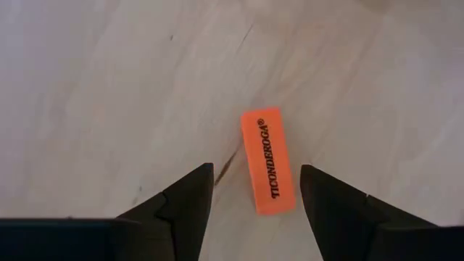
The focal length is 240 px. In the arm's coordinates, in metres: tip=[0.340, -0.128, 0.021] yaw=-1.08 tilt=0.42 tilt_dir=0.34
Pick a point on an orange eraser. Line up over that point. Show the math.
Orange eraser: at (262, 122)
Going straight down, the gripper lands at: (251, 170)
Error right in the image ~ 0.006 m
Error up in the image ~ 0.026 m
Image right, in the arm's axes = (cos(yaw), sin(yaw)) = (cos(-1.08), sin(-1.08)) = (0.471, -0.882)
Image up, in the arm's axes = (-sin(yaw), cos(yaw)) = (0.882, 0.471)
Move = error right * image right + error up * image up = 0.006 * (0.471, -0.882) + 0.026 * (0.882, 0.471) = (0.026, 0.007) m
New position = tip + move = (0.340, -0.128) + (0.026, 0.007) = (0.366, -0.121) m
Distance to move = sqrt(0.026**2 + 0.007**2) = 0.027 m
Lined up to begin with (within 0.02 m)? 0.027 >= 0.02, so no
